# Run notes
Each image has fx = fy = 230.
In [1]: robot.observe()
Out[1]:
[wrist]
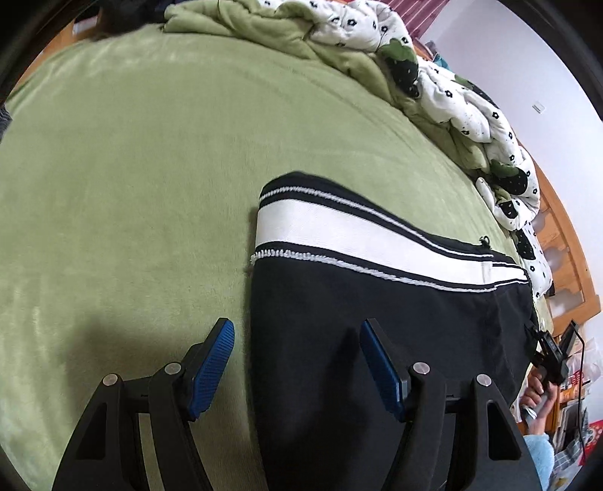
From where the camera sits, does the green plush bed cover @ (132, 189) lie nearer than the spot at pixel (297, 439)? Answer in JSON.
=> {"value": false}
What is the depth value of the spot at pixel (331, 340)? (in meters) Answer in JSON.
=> {"value_m": 0.118}
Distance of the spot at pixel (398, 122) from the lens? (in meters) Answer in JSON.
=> {"value_m": 0.461}
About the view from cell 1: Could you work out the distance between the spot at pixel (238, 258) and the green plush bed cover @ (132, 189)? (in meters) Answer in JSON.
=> {"value_m": 0.094}
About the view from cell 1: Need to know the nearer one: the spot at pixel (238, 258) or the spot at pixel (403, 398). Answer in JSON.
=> {"value": "spot at pixel (403, 398)"}
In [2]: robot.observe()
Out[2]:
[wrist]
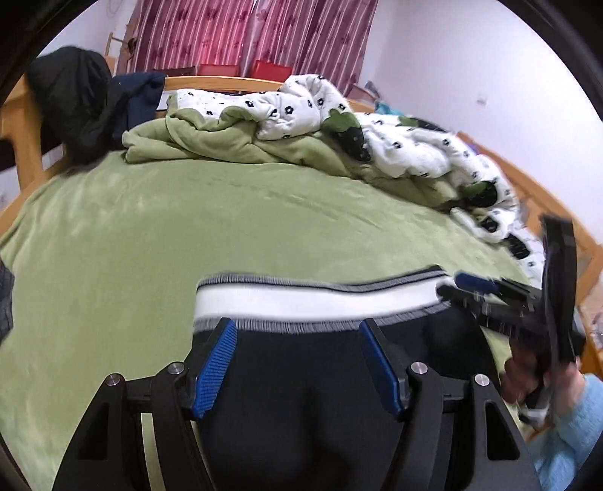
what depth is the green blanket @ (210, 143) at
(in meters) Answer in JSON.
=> {"value_m": 0.545}
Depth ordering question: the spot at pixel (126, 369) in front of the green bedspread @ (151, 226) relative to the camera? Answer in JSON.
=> {"value": true}
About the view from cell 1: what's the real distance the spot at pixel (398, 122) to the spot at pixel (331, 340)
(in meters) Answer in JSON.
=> {"value_m": 0.568}
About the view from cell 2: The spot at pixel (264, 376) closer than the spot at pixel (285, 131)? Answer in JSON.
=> {"value": true}
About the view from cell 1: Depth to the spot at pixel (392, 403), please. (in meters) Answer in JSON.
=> {"value_m": 0.066}
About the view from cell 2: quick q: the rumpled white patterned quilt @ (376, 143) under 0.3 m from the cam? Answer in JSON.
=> {"value": false}
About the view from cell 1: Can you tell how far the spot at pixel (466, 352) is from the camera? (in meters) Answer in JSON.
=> {"value_m": 0.177}
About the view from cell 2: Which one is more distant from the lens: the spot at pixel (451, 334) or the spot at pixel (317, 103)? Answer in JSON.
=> {"value": "spot at pixel (317, 103)"}
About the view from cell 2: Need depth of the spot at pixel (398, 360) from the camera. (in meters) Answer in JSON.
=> {"value_m": 0.077}
